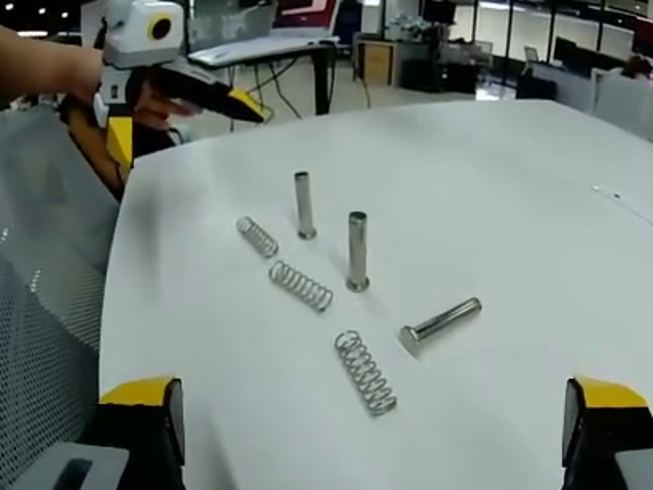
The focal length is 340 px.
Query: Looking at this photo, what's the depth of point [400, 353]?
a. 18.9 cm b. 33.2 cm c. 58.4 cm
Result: a
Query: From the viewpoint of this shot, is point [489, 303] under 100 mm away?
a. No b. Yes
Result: a
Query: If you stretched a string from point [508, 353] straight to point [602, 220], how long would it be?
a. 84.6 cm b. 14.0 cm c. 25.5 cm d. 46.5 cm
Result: c
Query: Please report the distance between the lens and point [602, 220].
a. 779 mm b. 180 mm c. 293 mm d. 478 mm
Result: c
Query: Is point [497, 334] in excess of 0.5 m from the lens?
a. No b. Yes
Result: a
